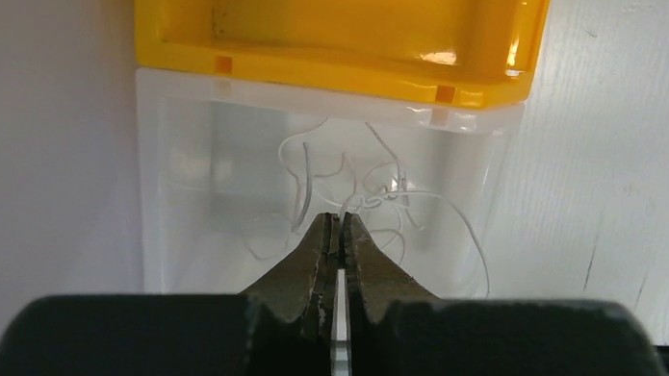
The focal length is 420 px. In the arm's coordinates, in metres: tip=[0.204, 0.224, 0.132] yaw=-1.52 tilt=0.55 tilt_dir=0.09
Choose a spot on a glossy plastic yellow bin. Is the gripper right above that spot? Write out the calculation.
Glossy plastic yellow bin: at (382, 16)
Going straight down, the gripper lands at: (350, 143)
Gap right in the picture ≈ 0.018 m
Gap up in the picture ≈ 0.073 m
Picture right, in the arm's axes = (cos(yaw), sin(yaw)) = (cos(-1.52), sin(-1.52)) = (0.051, -0.999)
Picture up, in the arm's axes = (-sin(yaw), cos(yaw)) = (0.999, 0.051)
Move = gap right × picture right + gap up × picture up = 0.018 × (0.051, -0.999) + 0.073 × (0.999, 0.051) = (0.074, -0.014) m
Target = tip + move = (0.204, 0.224) + (0.074, -0.014) = (0.278, 0.210) m
Length of the move = √(0.074² + (-0.014)²) = 0.075 m
Lined up (within 0.02 m)? 0.075 ≥ 0.02, so no
